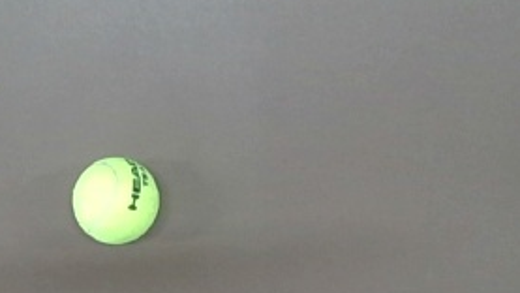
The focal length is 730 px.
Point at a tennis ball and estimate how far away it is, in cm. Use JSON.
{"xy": [113, 198], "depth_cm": 53.2}
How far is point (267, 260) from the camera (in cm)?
59.5
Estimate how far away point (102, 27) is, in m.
0.566
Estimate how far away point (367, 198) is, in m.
0.585
